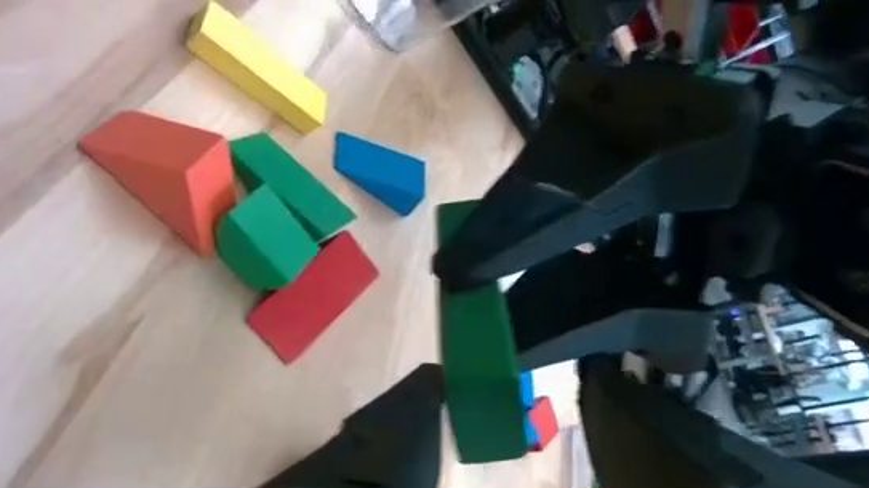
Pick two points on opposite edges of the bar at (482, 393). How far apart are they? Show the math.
Actual size ≈ 3.8 cm
Opposite edges: (472, 290), (490, 462)
Apparent size = √((490 - 472)² + (462 - 290)²) = 173 px
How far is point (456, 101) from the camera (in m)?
0.479
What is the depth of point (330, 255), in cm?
24.8
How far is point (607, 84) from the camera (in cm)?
14.0
